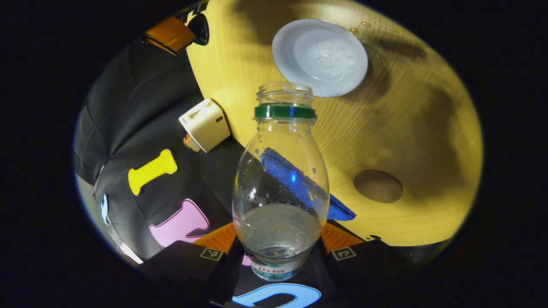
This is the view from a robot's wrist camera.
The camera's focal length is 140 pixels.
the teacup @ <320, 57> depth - 85mm.
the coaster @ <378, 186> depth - 181mm.
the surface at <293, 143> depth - 68mm.
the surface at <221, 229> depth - 95mm.
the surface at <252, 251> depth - 69mm.
